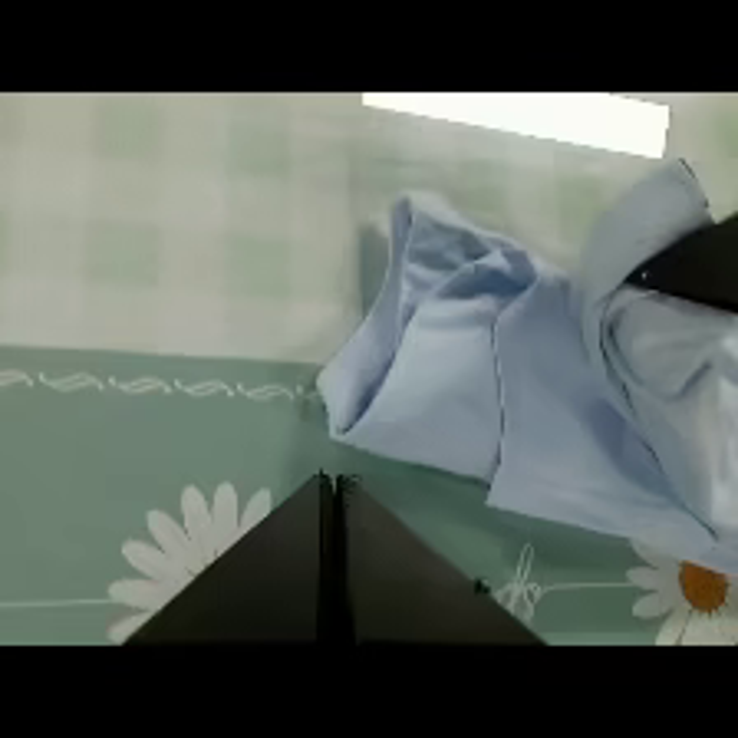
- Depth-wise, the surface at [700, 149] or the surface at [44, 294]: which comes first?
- The surface at [44, 294].
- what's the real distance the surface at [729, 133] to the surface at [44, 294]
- ~52.5 cm.
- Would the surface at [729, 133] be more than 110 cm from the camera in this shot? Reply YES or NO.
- NO.
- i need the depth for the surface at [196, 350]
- ~43.2 cm.
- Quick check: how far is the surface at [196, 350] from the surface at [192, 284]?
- ~3.8 cm.
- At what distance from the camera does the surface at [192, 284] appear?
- ~44.1 cm.
